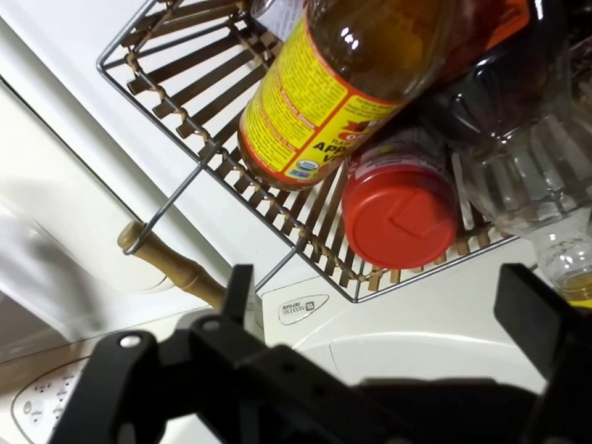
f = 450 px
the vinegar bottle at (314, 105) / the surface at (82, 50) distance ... 24.1 cm.
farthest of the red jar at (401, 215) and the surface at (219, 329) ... The red jar at (401, 215).
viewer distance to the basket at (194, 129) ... 29.0 cm.
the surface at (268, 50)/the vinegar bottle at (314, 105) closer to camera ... The vinegar bottle at (314, 105).
